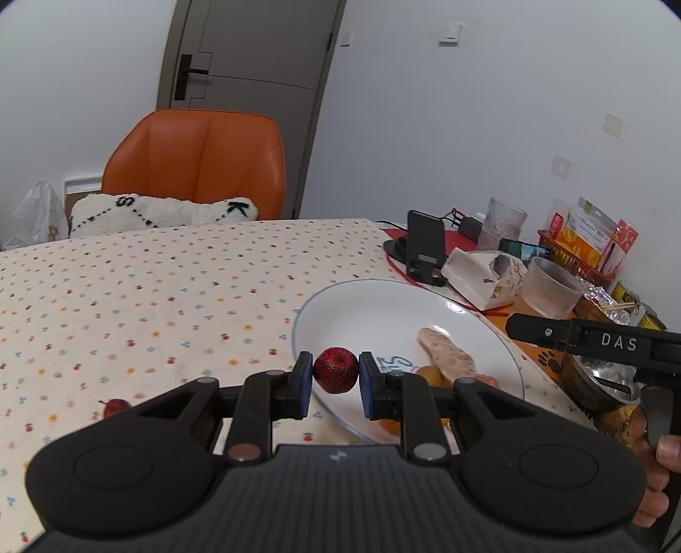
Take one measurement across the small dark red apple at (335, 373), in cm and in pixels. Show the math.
Real size: about 2.2 cm
Edge pixels: (335, 347), (335, 393)
Size in the image = 393 - 347 = 46 px
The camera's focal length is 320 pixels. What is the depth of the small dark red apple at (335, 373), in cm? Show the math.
Depth = focal length * real size / size in the image = 320 * 2.2 / 46 = 15.3 cm
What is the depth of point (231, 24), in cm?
107.3
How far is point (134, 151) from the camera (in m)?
0.60
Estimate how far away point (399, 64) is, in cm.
104.5
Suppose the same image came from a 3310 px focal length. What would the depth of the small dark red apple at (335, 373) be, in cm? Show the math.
Depth = focal length * real size / size in the image = 3310 * 2.2 / 46 = 158.3 cm
